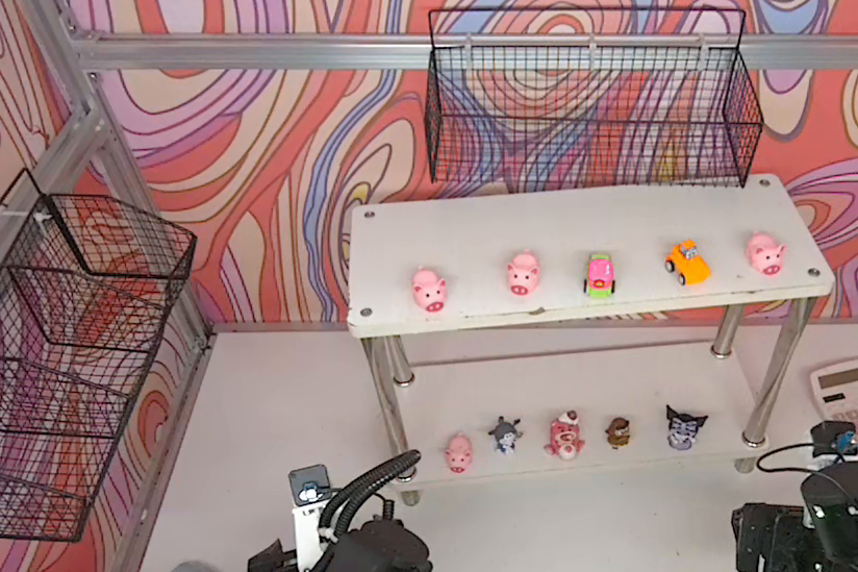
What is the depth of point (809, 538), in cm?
66.0
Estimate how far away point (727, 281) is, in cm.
79.0
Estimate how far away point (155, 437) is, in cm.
114.4
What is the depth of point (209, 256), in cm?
116.1
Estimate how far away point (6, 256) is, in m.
0.76
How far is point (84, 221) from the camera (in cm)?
96.0
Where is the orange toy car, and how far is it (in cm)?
(691, 270), 77.5 cm
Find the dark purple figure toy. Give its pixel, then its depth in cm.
(683, 427), 96.2 cm
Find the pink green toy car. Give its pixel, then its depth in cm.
(599, 282), 74.9 cm
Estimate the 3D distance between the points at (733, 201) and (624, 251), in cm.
16.2
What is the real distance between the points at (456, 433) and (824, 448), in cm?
48.6
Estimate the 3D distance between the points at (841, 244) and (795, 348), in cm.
39.4
